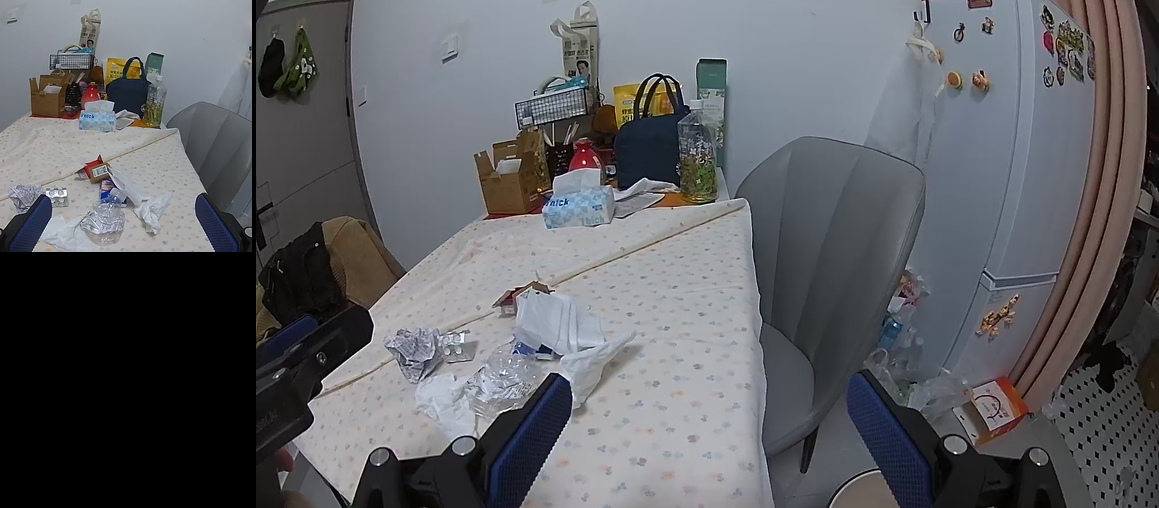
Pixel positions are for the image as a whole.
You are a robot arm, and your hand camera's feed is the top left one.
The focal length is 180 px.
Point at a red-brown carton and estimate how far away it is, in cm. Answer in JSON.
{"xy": [98, 170], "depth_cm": 40.1}
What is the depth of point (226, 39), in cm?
98.9
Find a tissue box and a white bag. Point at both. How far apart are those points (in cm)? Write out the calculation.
Tissue box: pixel (98, 123), depth ≈ 65.0 cm
White bag: pixel (126, 186), depth ≈ 34.1 cm
Offset across the image ≈ 18.5 cm
Depth offset = 65.0 − 34.1 = 30.9 cm
Total distance = √(offset across the image² + depth offset²) = √(18.5² + 30.9²) = 36.0 cm
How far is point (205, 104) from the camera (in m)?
0.83
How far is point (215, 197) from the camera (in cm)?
66.1
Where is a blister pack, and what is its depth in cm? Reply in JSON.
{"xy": [57, 196], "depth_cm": 31.9}
